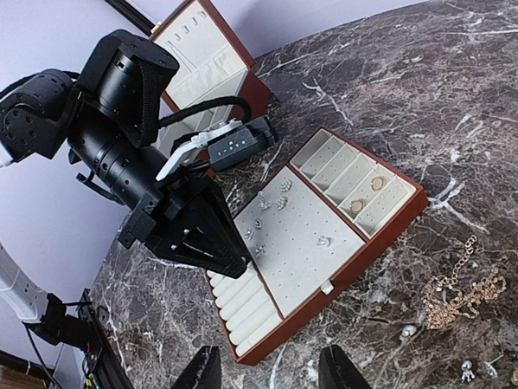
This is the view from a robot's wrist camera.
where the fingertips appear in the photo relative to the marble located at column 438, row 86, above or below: Below.
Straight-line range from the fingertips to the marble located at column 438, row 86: 30.9 cm.
